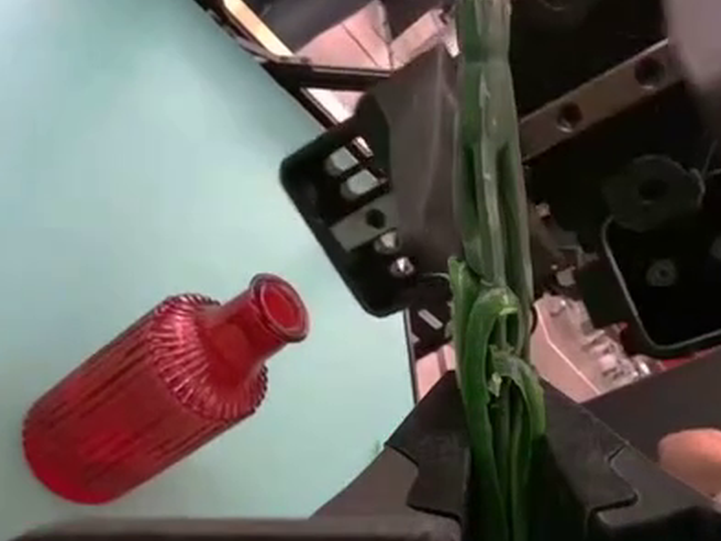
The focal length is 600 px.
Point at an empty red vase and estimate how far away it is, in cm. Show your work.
Position in the image: (158, 395)
Endpoints: (34, 473), (300, 296)
Size in pixels = √((300 − 34)² + (473 − 296)²) = 320 px
Actual size ≈ 13.1 cm
Depth = focal length × actual size ÷ size in pixels = 600 × 13.1 ÷ 320 = 24.6 cm
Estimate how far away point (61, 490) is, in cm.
24.3
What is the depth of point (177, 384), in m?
0.225
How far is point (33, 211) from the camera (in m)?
0.308
